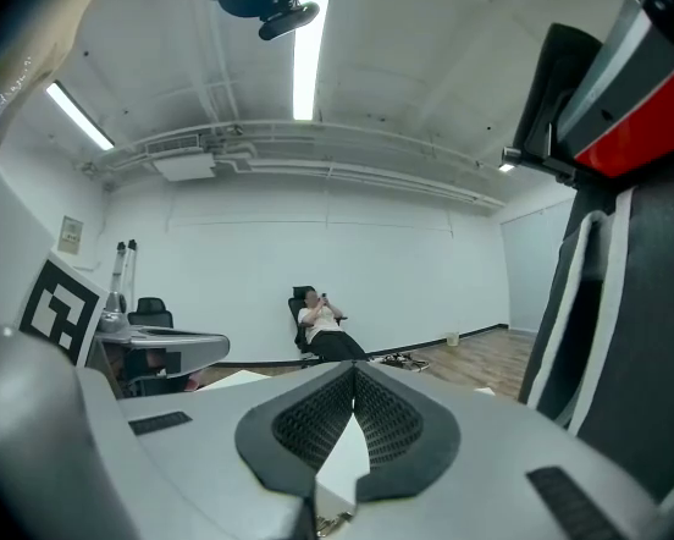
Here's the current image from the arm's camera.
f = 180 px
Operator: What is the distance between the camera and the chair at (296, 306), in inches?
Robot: 90.5 in
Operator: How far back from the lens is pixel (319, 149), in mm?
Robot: 2562 mm
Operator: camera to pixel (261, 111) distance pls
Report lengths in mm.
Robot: 2070 mm
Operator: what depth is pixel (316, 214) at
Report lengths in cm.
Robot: 271.8 cm
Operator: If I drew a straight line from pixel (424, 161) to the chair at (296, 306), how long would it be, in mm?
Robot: 3288 mm
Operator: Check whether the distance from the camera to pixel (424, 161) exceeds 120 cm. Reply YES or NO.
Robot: YES
